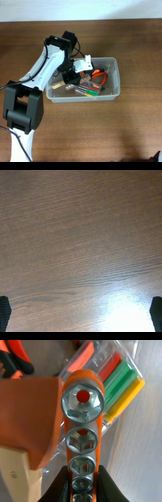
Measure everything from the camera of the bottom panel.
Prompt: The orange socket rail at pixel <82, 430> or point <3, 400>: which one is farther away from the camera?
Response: point <3, 400>

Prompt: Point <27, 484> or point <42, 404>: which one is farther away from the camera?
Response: point <27, 484>

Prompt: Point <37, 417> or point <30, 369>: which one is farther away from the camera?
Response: point <30, 369>

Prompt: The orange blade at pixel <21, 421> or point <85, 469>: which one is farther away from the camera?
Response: the orange blade at pixel <21, 421>

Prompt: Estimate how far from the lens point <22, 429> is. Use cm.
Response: 11.2cm

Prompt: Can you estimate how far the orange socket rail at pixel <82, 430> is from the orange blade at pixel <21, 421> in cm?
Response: 6.2cm

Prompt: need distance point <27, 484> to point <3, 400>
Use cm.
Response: 7.1cm

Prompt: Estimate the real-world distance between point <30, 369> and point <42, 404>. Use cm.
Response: 5.5cm

